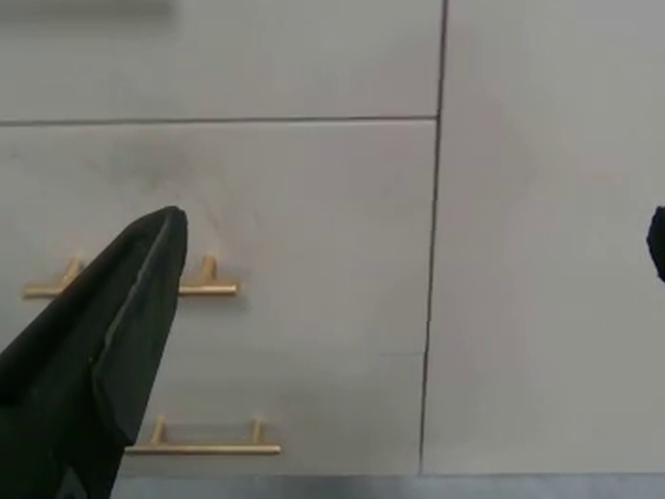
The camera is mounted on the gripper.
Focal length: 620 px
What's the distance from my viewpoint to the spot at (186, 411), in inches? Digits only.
24.2
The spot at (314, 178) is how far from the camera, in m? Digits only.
0.409
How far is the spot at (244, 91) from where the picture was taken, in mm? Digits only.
364
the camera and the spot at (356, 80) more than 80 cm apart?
Nope.
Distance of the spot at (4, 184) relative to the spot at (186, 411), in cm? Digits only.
28.8
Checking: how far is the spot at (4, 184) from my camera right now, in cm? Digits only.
42.1
